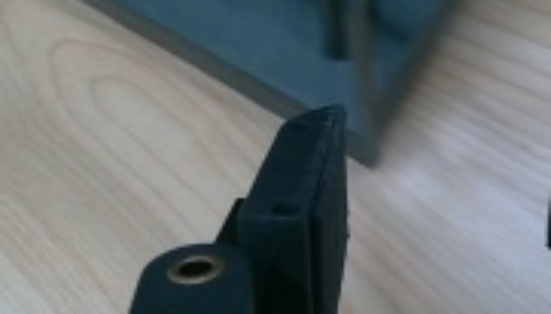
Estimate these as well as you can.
Question: What distance is the spot at pixel (1, 89) from the camera at, in inches? Number only.
Answer: 8.1

Question: Find the distance between the spot at pixel (421, 32) and the spot at pixel (458, 300). (Unit: inches) Number only.
Answer: 2.5

Question: Given the spot at pixel (458, 300) and the spot at pixel (159, 312), return the one farther from the camera.
Answer: spot at pixel (458, 300)

Question: What's the distance from my viewpoint to the spot at pixel (385, 77), in inches? Number only.
Answer: 6.0

Question: Length of the straight line joining the spot at pixel (53, 16) and the spot at pixel (385, 77), in inches? Number only.
Answer: 4.5

Question: Which of these is closer to the viewer: the spot at pixel (421, 32) or the spot at pixel (53, 16)?
Answer: spot at pixel (421, 32)

